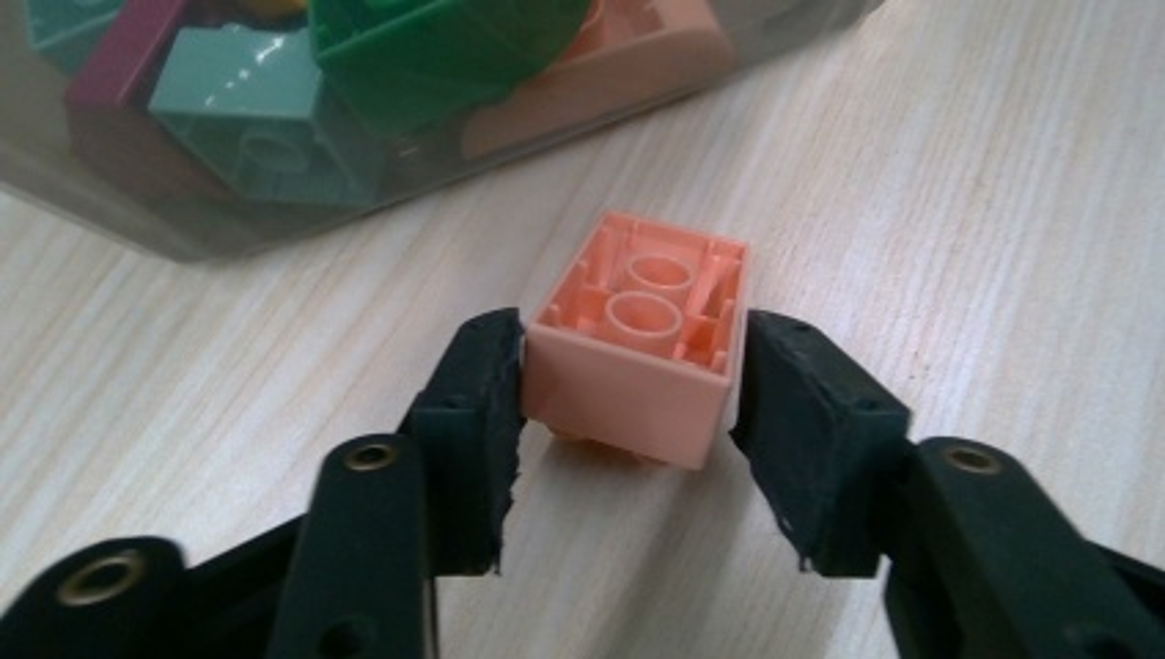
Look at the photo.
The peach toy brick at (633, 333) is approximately 3.0 centimetres in width.
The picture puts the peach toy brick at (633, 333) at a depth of 8.6 centimetres.
